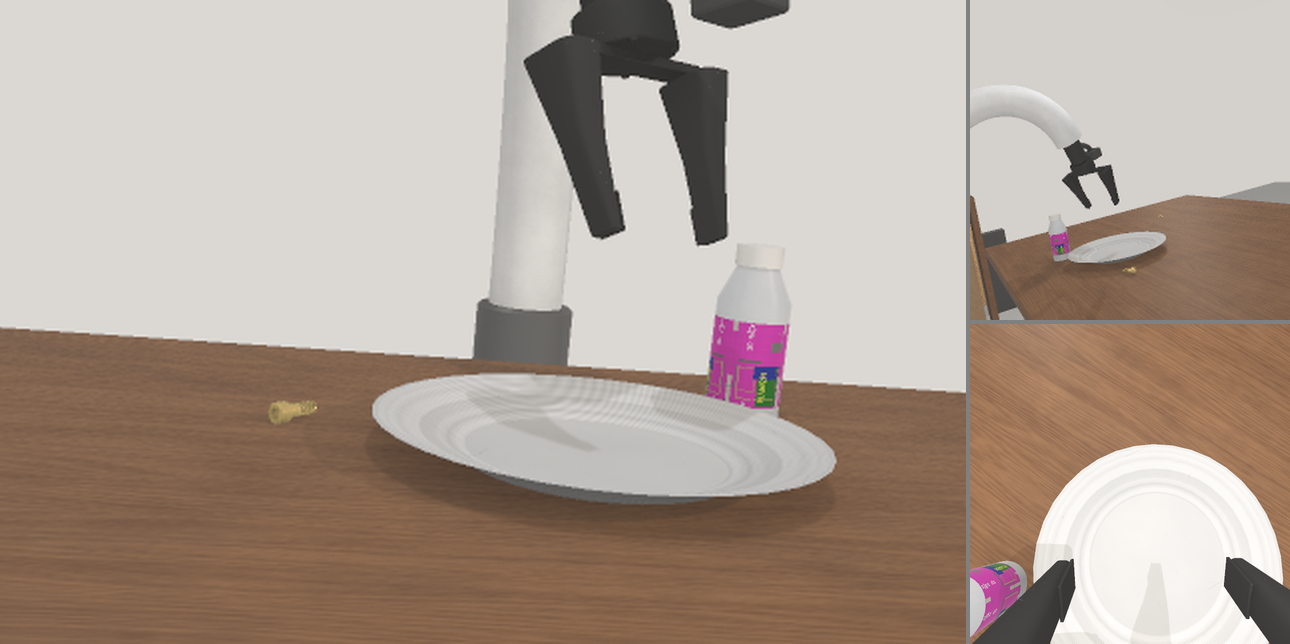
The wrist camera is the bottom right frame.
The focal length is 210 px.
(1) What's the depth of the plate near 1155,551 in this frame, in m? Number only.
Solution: 0.23
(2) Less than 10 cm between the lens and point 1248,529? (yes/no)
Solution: no
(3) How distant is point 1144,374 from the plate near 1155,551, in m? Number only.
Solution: 0.22
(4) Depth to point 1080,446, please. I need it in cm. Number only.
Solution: 25
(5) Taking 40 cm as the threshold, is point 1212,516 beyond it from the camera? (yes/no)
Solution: no
